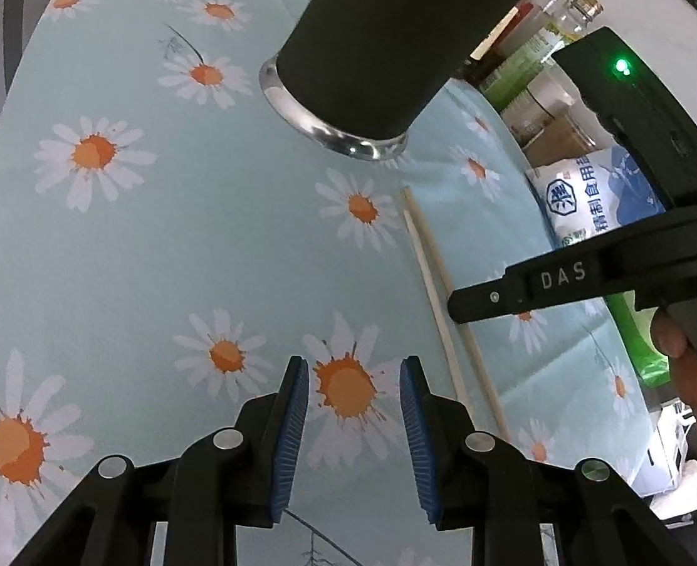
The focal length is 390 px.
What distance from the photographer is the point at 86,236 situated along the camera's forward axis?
13.2 cm

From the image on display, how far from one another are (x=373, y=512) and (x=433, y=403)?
7.8cm

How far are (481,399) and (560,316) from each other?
0.443 ft

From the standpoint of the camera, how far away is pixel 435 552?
140mm

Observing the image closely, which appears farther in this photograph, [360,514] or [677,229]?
[360,514]

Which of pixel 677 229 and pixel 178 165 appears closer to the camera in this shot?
pixel 677 229

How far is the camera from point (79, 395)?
10.7 centimetres

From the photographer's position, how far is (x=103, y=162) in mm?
149

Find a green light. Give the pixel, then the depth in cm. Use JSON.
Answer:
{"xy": [621, 68], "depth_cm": 9.6}

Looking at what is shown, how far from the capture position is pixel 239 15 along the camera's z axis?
26.3 centimetres

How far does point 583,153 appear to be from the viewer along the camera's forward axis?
33.8 centimetres

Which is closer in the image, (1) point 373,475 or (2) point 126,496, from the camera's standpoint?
(2) point 126,496

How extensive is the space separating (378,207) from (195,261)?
11.6cm

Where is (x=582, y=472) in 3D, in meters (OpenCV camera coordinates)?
(0.048, 0.040, 0.063)

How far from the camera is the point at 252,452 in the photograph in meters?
0.078

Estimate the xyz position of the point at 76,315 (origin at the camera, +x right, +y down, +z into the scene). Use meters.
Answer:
(-0.101, 0.013, 0.117)

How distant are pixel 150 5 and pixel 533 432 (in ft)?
1.348

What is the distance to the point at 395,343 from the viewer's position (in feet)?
0.608
